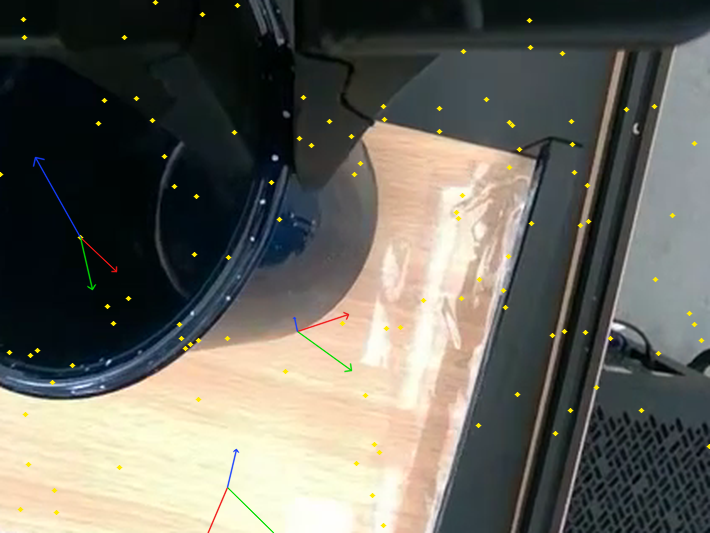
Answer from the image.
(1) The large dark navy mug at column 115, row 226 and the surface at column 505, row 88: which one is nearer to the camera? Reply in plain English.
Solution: The nearer one is the large dark navy mug at column 115, row 226.
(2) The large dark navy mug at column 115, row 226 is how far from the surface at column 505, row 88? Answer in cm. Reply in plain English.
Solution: 26 cm
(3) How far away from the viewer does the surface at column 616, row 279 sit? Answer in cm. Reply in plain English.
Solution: Its depth is about 33 cm.
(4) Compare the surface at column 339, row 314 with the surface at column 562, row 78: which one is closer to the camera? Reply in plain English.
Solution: The surface at column 339, row 314 is nearer the lens.
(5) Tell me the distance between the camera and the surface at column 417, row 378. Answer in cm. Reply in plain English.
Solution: Roughly 20 cm from the viewpoint.
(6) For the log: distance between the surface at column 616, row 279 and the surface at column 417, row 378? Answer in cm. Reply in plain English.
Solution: About 19 cm.
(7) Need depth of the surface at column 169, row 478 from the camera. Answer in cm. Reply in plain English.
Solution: The depth is 20 cm.
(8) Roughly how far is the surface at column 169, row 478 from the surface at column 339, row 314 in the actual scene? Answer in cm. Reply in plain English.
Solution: Close to 9 cm.
